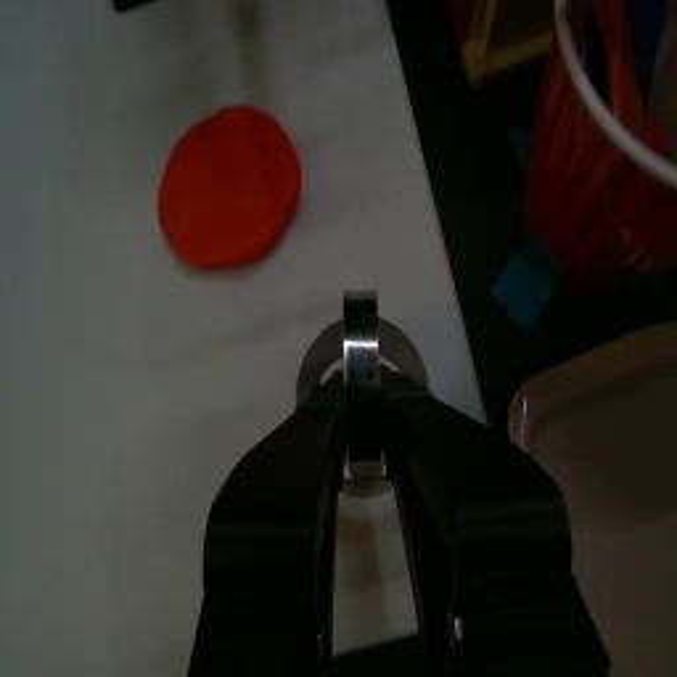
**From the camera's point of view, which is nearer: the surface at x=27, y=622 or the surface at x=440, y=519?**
the surface at x=440, y=519

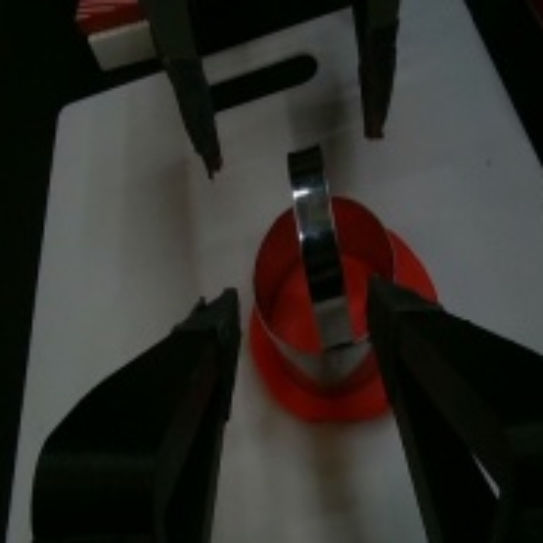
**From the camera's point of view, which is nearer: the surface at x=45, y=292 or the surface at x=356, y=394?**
the surface at x=356, y=394

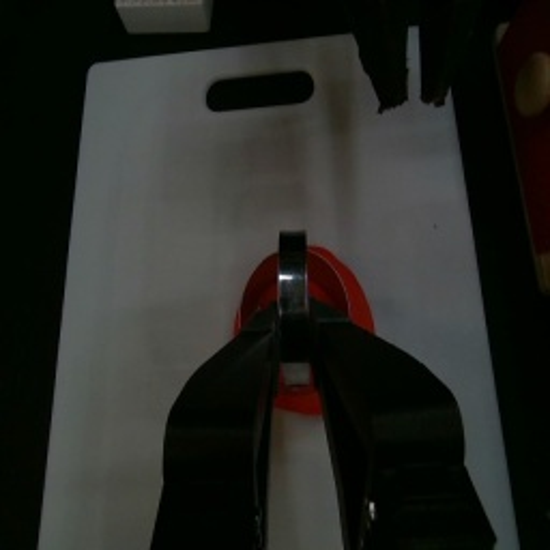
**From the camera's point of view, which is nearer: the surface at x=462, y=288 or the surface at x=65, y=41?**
the surface at x=462, y=288

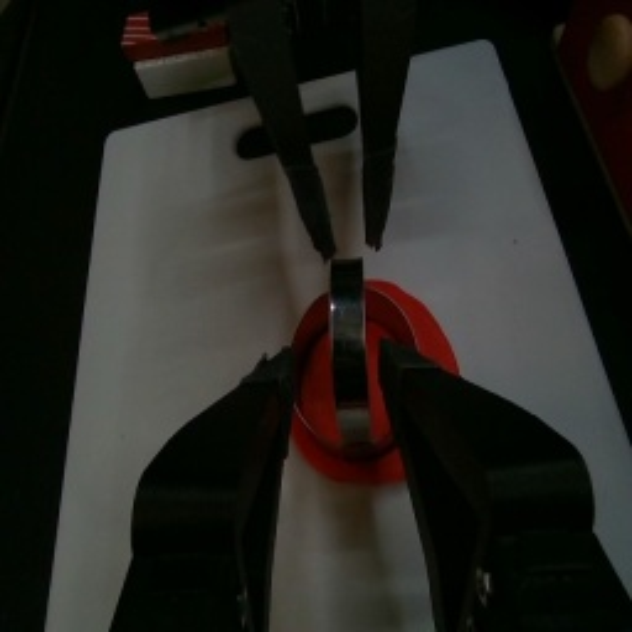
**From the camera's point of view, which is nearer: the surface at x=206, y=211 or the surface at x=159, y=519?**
the surface at x=159, y=519

